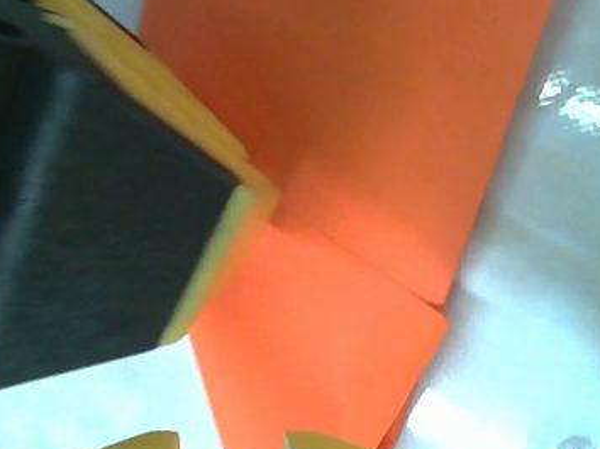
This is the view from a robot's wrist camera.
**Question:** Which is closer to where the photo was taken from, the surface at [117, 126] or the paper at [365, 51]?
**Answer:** surface at [117, 126]

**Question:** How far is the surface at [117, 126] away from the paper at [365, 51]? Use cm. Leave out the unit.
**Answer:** 6.6

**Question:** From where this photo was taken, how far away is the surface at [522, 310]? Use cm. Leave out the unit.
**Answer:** 12.9

